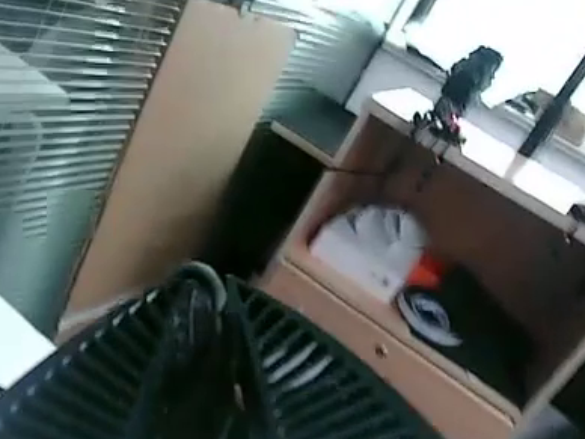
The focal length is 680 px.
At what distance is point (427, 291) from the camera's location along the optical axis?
172.9cm

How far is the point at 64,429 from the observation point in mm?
91

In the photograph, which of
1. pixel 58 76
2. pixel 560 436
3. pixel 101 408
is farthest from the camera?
pixel 560 436

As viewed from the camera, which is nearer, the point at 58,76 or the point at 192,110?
the point at 58,76

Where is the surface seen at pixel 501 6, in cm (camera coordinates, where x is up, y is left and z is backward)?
(69.9, -68.2, -228.3)

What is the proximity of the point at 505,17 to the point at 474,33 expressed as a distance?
108mm

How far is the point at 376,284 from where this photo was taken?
5.450 feet

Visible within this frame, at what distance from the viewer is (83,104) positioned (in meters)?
1.233

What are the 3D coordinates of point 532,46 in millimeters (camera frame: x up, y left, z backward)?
(564, -776, -2271)

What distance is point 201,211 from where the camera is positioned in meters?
1.769

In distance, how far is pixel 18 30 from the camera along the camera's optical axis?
1029mm

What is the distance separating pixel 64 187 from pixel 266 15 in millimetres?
600

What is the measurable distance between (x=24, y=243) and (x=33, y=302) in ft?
0.609

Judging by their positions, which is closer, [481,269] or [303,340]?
[303,340]

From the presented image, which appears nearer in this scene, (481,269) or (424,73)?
(481,269)

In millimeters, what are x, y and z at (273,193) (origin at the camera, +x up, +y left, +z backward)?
(76, 56, -2018)

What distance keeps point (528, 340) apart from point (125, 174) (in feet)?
3.437

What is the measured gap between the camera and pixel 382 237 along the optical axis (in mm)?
1647

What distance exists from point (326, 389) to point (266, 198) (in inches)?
76.13

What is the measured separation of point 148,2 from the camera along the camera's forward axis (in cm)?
122.3

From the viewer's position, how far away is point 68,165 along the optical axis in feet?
4.215

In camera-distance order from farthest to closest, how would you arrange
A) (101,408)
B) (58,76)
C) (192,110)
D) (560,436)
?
(560,436), (192,110), (58,76), (101,408)

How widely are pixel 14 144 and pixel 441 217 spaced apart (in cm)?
106.5
